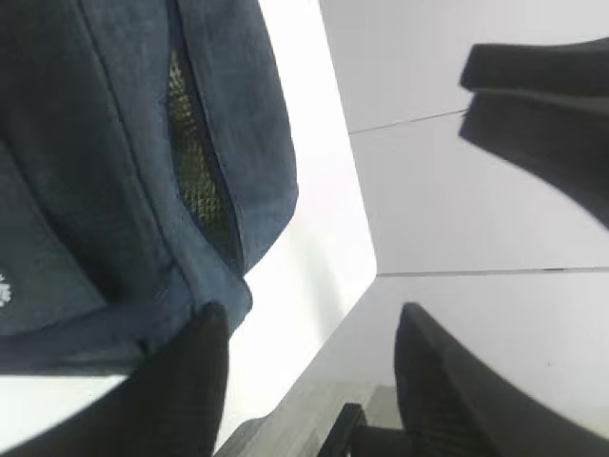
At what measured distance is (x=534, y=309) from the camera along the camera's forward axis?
98.8 cm

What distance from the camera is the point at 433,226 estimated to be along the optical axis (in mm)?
1009

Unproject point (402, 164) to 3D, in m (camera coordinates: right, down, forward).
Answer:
(0.202, -0.102, 0.973)

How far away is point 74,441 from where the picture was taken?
6.4cm

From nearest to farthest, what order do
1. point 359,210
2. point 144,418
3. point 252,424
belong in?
point 144,418 → point 252,424 → point 359,210

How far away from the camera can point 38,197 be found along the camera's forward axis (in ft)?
0.606

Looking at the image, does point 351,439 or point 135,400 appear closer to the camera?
point 135,400

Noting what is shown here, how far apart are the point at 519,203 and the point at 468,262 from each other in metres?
0.174

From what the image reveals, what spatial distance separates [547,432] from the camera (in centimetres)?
6.6

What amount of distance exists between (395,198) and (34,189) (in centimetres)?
88.4

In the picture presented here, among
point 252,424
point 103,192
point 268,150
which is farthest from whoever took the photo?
point 252,424

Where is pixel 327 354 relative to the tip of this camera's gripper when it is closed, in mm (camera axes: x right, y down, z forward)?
(61, 354, 1172)

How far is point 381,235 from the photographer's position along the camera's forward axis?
3.505ft

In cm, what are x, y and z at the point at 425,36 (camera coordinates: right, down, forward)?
(21.5, -31.4, 83.9)

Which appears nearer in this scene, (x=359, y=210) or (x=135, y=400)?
(x=135, y=400)

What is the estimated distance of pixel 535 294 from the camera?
38.32 inches

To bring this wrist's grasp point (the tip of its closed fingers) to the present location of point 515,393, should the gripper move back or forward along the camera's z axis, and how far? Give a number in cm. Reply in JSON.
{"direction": "back", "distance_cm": 4.1}

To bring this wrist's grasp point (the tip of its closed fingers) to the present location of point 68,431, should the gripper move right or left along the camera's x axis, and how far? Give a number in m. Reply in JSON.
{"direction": "left", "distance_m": 0.036}

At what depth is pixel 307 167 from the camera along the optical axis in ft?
2.123

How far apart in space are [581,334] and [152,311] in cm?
102.3

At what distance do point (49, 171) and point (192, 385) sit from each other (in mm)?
131

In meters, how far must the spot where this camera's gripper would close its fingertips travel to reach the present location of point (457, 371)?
0.044

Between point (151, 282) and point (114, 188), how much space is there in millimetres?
38

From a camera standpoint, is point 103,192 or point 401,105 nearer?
point 103,192

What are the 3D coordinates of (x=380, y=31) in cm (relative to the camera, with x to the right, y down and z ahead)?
(13.9, -33.3, 86.5)

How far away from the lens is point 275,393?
53.8cm

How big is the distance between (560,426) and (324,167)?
0.637 meters
